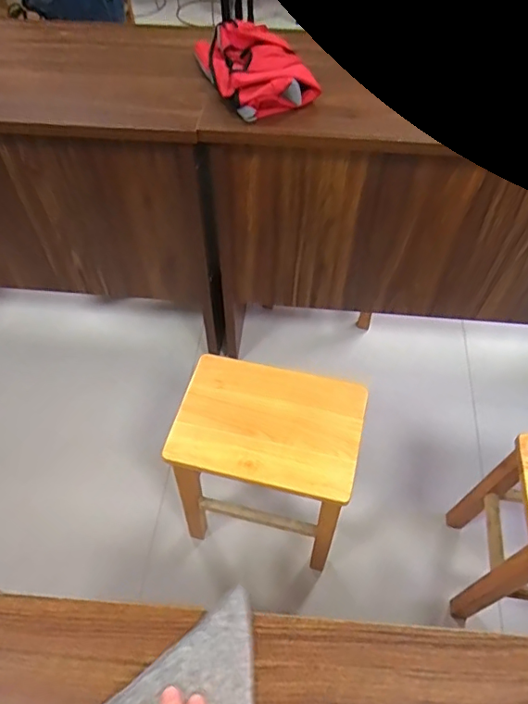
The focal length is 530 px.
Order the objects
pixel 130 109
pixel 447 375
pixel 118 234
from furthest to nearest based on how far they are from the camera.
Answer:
pixel 447 375
pixel 118 234
pixel 130 109

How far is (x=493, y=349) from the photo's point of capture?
1.541m

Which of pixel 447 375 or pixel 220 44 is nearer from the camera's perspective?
pixel 220 44

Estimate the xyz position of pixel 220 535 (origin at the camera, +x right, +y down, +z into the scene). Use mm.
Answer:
(-101, 432, 1249)

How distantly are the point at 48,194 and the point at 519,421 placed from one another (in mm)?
1372

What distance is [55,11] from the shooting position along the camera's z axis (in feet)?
4.309

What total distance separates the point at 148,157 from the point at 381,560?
3.145 ft

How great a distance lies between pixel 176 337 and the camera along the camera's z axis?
1.646 metres

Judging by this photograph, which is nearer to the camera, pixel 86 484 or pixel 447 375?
pixel 447 375

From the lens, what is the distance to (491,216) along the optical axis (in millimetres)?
1056

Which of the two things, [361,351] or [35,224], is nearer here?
[35,224]

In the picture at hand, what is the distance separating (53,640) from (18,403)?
156.2 centimetres

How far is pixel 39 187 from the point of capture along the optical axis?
1.084 meters

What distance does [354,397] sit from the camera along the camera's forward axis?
959mm

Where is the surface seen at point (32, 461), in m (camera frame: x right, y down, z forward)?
(-0.853, 0.405, 1.964)

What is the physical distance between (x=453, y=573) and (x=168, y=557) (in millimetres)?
661

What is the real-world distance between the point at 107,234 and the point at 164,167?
271mm

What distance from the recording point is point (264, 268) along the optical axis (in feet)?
4.052

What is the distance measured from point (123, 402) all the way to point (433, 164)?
1.217 m

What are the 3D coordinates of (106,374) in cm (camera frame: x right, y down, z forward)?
(-52.6, 7.6, 177.2)

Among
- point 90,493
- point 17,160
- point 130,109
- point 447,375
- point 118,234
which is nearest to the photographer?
point 130,109

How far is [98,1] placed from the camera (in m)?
1.333

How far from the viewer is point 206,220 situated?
1129 millimetres
